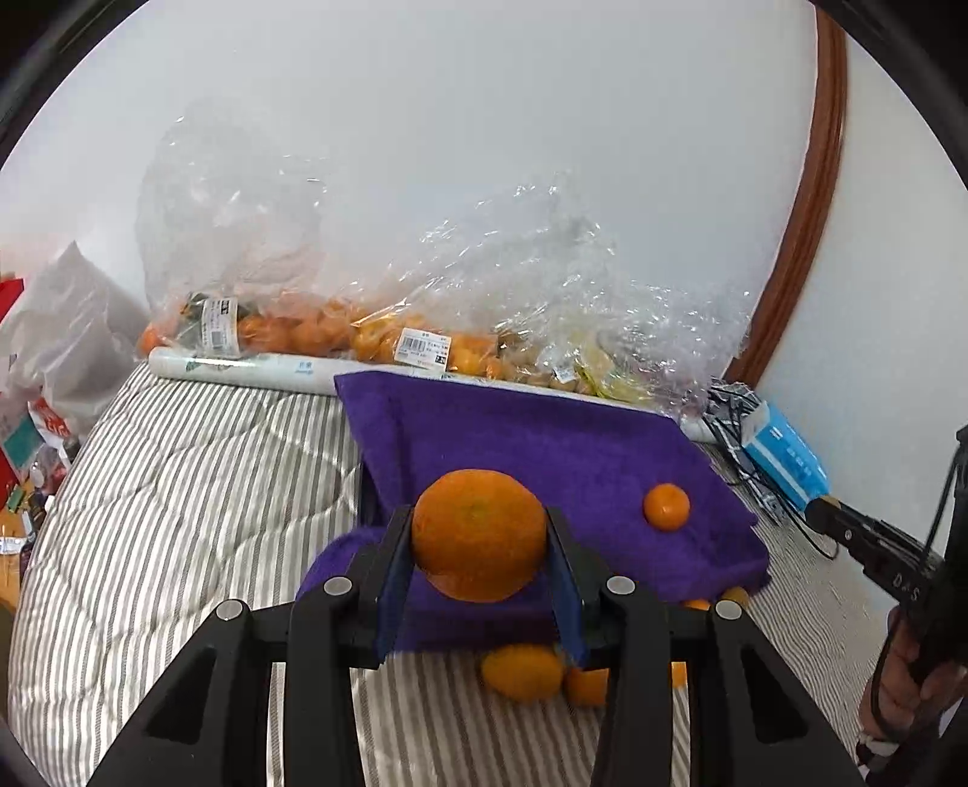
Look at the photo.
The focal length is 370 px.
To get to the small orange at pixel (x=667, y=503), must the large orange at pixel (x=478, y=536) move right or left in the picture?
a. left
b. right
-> b
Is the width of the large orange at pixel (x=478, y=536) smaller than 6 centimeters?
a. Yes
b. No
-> a
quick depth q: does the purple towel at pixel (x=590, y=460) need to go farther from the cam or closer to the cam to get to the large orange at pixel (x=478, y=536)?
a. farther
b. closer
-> b
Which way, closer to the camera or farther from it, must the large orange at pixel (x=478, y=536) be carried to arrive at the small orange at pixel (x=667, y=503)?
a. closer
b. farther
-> b
